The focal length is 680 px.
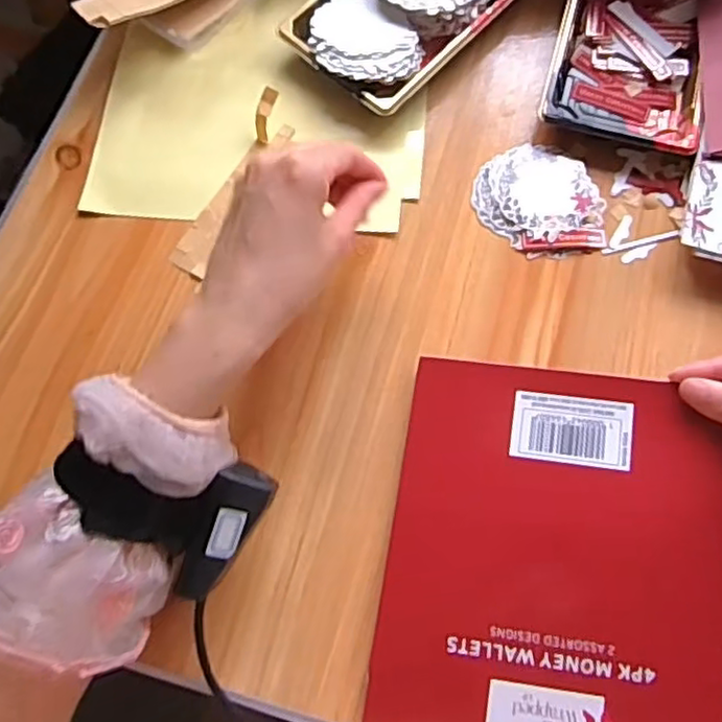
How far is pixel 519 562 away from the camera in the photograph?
38.7 cm

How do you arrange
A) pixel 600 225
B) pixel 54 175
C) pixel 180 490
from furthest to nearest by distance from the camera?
pixel 54 175 → pixel 600 225 → pixel 180 490

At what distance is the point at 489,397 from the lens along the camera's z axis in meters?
0.412

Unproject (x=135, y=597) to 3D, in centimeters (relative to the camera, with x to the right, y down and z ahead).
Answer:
(-11.2, 11.8, 36.6)

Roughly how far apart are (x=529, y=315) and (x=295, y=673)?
0.258 m

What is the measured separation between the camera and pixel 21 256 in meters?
0.487

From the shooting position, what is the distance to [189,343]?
358 millimetres

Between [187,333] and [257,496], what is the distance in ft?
0.308

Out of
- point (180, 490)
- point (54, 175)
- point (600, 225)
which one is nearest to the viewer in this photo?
point (180, 490)

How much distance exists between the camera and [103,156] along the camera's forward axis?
50.4cm

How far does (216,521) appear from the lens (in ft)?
1.219

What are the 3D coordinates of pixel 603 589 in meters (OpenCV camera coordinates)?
(0.137, 0.128, 0.377)

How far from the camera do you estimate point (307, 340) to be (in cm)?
45.4

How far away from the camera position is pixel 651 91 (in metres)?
0.477

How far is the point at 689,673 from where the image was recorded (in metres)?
0.360

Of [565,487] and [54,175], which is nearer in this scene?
[565,487]

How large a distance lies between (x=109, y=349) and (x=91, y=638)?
184 millimetres

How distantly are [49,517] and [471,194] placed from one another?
0.321m

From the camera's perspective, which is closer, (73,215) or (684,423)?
(684,423)

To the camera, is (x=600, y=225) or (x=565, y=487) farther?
(x=600, y=225)

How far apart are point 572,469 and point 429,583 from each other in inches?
4.14

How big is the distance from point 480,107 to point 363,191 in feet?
0.475

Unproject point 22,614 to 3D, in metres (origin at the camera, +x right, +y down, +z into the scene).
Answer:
(-0.152, 0.114, 0.336)
